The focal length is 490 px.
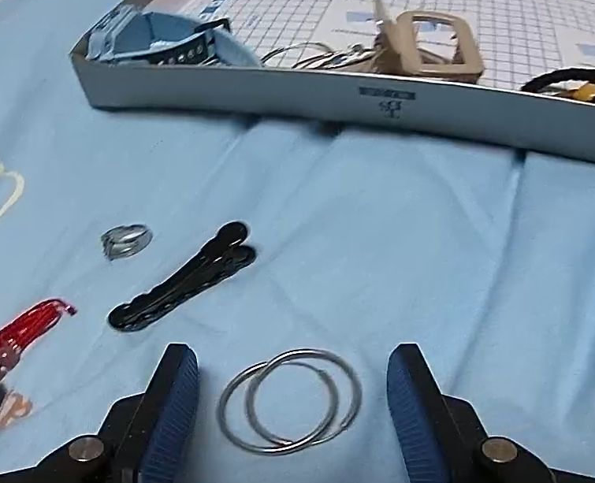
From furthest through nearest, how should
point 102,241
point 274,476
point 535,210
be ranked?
point 102,241
point 535,210
point 274,476

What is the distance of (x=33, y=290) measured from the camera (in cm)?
16.6

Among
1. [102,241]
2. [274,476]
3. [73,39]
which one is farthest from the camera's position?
[73,39]

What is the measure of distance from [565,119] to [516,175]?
32 mm

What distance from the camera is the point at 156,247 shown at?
0.179m

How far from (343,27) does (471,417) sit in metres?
0.250

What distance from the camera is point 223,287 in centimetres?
15.4

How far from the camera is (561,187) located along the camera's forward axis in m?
0.170

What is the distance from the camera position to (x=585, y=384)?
0.099m

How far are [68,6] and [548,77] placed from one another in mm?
344

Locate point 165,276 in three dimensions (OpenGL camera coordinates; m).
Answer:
(-0.045, -0.012, -0.163)

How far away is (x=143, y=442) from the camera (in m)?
0.082

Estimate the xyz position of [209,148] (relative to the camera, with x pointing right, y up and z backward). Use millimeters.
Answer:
(-42, 44, -226)

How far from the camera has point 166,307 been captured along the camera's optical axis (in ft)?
0.490

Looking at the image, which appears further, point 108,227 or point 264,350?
point 108,227

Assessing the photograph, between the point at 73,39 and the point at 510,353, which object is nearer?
the point at 510,353

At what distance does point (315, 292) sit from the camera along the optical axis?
14.6 centimetres

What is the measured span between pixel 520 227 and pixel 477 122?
0.054 metres

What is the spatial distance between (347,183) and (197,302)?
0.262ft

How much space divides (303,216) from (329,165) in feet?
0.111

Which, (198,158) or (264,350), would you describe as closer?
(264,350)

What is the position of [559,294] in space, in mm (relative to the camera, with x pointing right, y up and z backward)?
(76, -16, -126)

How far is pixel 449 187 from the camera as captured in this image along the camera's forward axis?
0.182 meters
